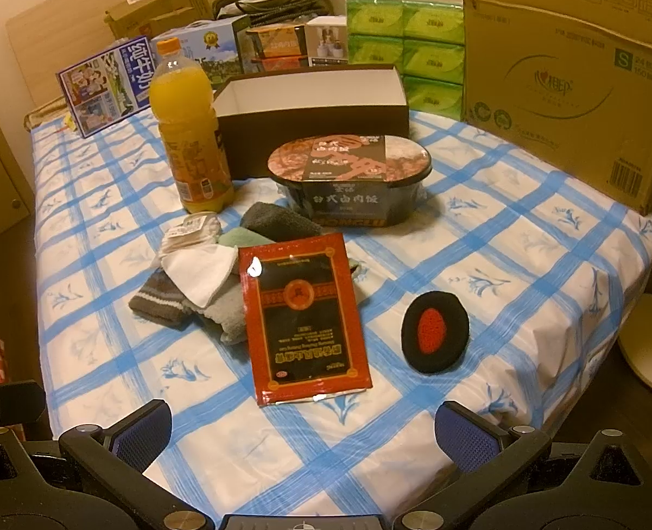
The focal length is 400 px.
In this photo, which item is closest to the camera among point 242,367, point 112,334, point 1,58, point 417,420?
point 417,420

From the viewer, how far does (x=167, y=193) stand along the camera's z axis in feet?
2.204

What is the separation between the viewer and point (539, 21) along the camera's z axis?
1.643 feet

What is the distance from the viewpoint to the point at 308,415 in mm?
351

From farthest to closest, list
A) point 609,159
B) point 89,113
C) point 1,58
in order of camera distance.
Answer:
point 1,58
point 89,113
point 609,159

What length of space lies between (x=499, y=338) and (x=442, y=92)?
1.896 ft

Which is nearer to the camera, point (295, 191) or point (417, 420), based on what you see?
point (417, 420)

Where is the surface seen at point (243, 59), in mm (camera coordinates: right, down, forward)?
(-227, -598, 1050)

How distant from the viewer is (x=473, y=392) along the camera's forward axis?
1.144 feet

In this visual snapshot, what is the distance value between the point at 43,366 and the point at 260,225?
13.10 inches

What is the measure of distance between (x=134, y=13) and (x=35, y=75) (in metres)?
0.539

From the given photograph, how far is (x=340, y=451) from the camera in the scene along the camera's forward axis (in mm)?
321

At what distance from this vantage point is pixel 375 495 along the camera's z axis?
0.293 m

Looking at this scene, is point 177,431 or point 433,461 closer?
point 433,461

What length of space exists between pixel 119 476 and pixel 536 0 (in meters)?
0.734

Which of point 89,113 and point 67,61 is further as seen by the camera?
point 67,61

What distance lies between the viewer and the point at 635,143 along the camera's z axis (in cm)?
47.1

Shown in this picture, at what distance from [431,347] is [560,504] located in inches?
13.31

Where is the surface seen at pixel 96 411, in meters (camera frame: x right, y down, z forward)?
(-0.244, 0.152, 0.363)

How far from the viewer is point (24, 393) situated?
13.6 centimetres

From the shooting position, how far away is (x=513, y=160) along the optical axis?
2.094ft

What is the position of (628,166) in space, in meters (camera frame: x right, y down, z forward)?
(0.482, -0.169, 0.502)

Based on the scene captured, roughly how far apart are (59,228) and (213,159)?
13.79 inches
